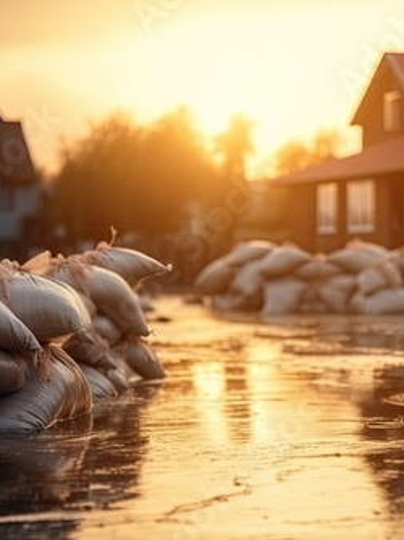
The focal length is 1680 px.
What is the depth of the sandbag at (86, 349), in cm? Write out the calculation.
Edge pixels: (77, 333), (114, 369)
Actual span ≈ 31.4 cm
Span in the image = √((114 - 77)² + (369 - 333)²) = 52 px
Depth = focal length × actual span / span in the image = 1680 × 31.4 / 52 = 1014.5 cm
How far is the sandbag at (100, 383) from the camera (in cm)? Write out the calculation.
Edge pixels: (82, 363), (98, 402)
Actual span ≈ 25.4 cm
Span in the image = √((98 - 82)² + (402 - 363)²) = 42 px
Depth = focal length × actual span / span in the image = 1680 × 25.4 / 42 = 1016.0 cm
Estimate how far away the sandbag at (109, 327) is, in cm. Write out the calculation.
Edge pixels: (94, 315), (119, 341)
Actual span ≈ 23.7 cm
Span in the image = √((119 - 94)² + (341 - 315)²) = 36 px
Depth = focal length × actual span / span in the image = 1680 × 23.7 / 36 = 1106.0 cm
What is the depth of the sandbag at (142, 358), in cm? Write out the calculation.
Edge pixels: (122, 337), (161, 379)
Actual span ≈ 39.4 cm
Span in the image = √((161 - 122)² + (379 - 337)²) = 57 px
Depth = focal length × actual span / span in the image = 1680 × 39.4 / 57 = 1161.3 cm
